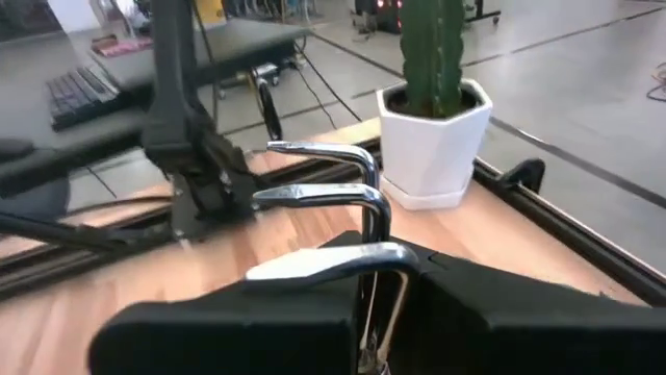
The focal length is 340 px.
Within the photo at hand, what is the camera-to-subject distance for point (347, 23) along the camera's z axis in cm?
480.0

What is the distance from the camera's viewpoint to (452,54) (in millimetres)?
370

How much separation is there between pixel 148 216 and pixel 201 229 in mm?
104

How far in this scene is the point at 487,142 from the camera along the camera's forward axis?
2.160m

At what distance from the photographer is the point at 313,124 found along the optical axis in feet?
8.626

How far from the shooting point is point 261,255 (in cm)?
43.1

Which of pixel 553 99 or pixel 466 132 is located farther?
pixel 553 99

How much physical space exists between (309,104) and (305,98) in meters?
0.152

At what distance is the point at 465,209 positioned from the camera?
0.446 metres

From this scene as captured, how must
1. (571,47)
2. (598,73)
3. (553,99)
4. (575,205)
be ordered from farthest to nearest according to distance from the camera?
(571,47)
(598,73)
(553,99)
(575,205)

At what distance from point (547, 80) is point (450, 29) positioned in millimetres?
3006

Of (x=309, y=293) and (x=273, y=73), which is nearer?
(x=309, y=293)

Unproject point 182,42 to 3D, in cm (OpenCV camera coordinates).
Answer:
(-17.9, -17.5, 39.9)

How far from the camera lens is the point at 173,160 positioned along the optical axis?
0.422 metres

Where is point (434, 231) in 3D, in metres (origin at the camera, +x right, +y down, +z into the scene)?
(0.127, 0.053, 0.423)

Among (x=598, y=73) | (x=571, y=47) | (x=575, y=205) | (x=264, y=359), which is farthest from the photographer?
(x=571, y=47)

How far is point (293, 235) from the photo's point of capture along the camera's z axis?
17.84 inches

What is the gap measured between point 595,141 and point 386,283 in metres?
2.514

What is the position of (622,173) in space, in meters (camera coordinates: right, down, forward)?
(1.524, -0.084, 1.760)

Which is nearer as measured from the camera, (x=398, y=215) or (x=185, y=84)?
(x=185, y=84)

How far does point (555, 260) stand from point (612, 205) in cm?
163.8

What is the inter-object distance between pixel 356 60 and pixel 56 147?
11.317 ft

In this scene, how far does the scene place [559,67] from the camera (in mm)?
2931
